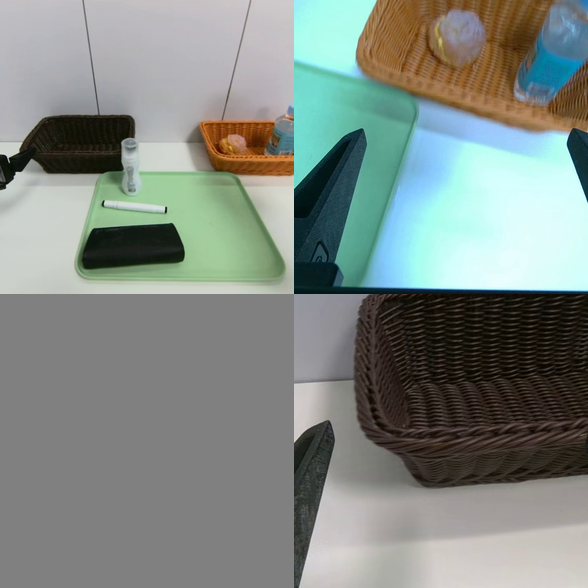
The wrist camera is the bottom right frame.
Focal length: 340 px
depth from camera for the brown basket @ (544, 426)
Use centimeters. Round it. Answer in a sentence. The distance from the camera to the brown basket @ (544, 426) is 21 cm.
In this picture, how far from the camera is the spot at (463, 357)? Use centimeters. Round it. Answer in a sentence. The spot at (463, 357) is at a depth of 37 cm.
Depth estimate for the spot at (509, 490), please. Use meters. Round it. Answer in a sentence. The spot at (509, 490) sits 0.30 m from the camera.
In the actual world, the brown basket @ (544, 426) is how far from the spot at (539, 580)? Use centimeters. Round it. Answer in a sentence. Going straight from the brown basket @ (544, 426) to the spot at (539, 580) covers 12 cm.
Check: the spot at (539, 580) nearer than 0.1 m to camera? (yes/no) no
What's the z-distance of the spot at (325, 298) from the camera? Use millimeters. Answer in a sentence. The distance from the camera to the spot at (325, 298) is 329 mm.
